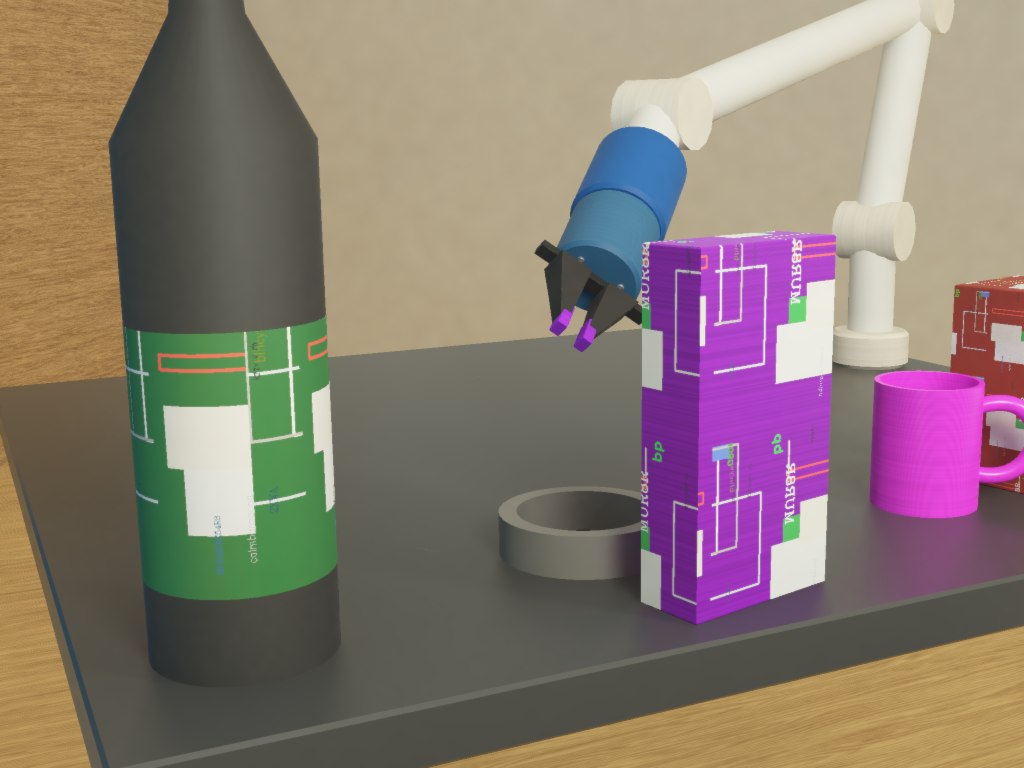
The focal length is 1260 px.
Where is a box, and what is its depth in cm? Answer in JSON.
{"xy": [735, 419], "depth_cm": 59.7}
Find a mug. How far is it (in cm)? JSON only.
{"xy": [933, 443], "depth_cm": 75.3}
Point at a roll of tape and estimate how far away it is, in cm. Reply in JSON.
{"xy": [568, 545], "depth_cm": 66.4}
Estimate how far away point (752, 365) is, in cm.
59.9
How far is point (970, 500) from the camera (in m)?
0.767
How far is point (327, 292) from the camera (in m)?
4.763
